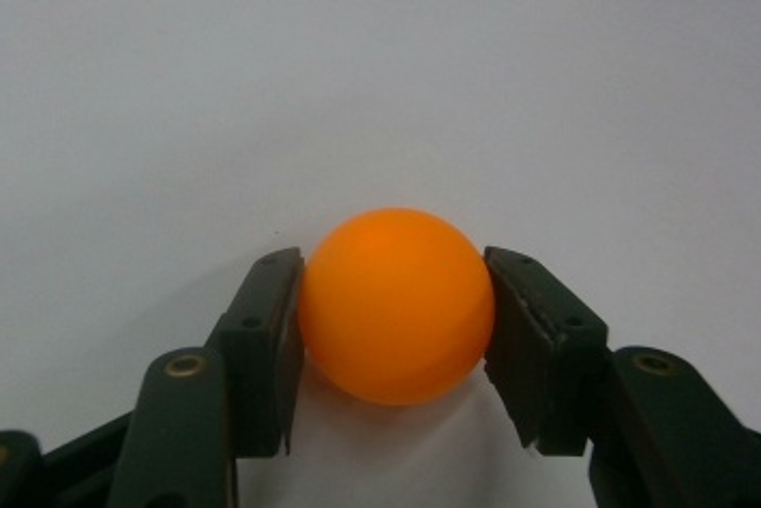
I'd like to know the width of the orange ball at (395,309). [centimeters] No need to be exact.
3 cm

